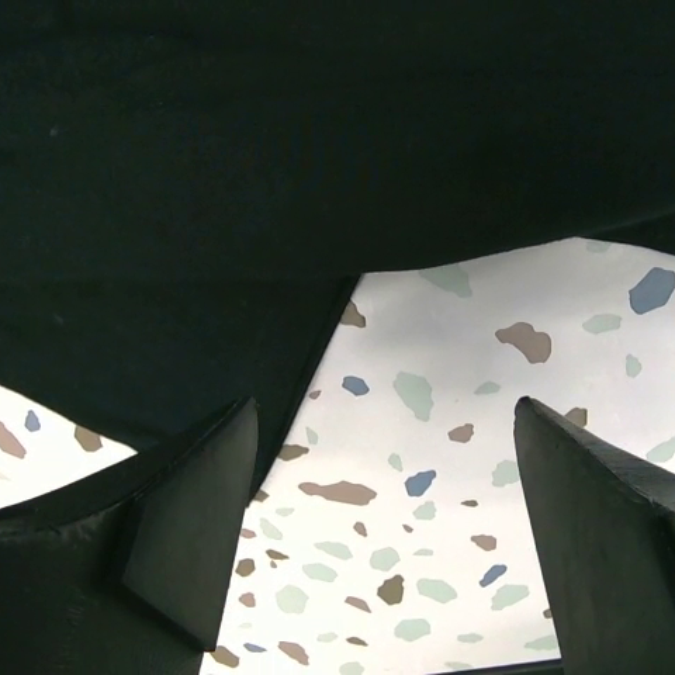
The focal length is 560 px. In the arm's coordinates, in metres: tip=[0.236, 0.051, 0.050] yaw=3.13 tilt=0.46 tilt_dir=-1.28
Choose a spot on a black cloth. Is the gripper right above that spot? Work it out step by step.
Black cloth: at (139, 151)
Where the gripper would land: (404, 345)
Gap right in the picture ≈ -0.080 m
Gap up in the picture ≈ 0.062 m
Picture right, in the arm's axes = (cos(yaw), sin(yaw)) = (cos(3.13), sin(3.13)) = (-1.000, 0.012)
Picture up, in the arm's axes = (-sin(yaw), cos(yaw)) = (-0.012, -1.000)
Move = gap right × picture right + gap up × picture up = -0.080 × (-1.000, 0.012) + 0.062 × (-0.012, -1.000) = (0.079, -0.063) m
Target = tip + move = (0.236, 0.051) + (0.079, -0.063) = (0.315, -0.012) m
Distance to move = √(0.079² + (-0.063)²) = 0.101 m
Lined up (within 0.02 m)? 0.101 ≥ 0.02, so no
